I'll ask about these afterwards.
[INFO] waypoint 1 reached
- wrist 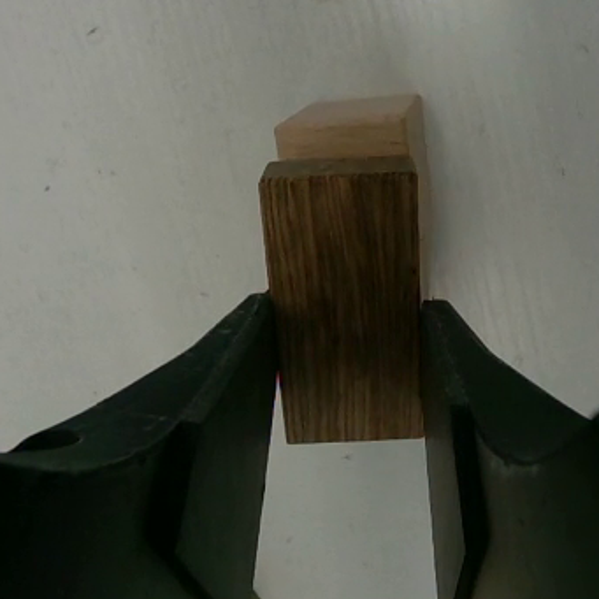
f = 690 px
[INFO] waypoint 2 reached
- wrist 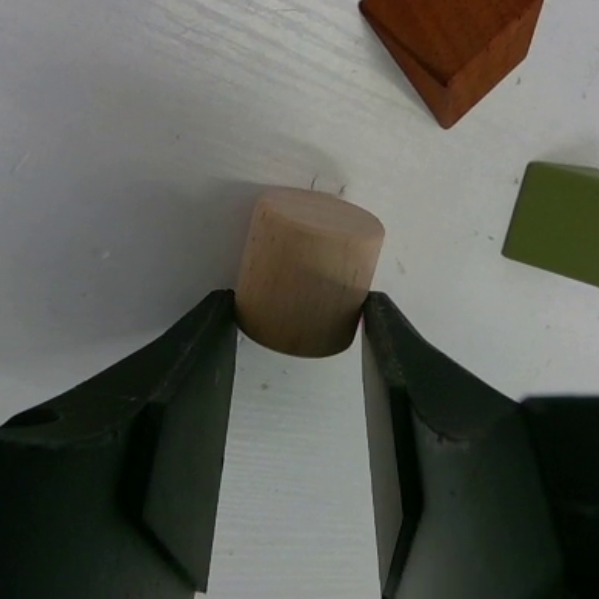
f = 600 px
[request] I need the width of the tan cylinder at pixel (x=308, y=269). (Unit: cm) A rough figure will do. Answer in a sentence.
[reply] It's about 3 cm across.
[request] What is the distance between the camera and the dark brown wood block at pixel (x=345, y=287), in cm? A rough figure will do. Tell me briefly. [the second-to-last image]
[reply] Roughly 13 cm from the viewpoint.
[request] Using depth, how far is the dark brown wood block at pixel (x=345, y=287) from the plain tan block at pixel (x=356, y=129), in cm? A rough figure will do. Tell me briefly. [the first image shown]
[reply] Best guess: 3 cm.
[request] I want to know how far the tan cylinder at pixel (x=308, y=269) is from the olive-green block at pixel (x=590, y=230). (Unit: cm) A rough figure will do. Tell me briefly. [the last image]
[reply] roughly 8 cm
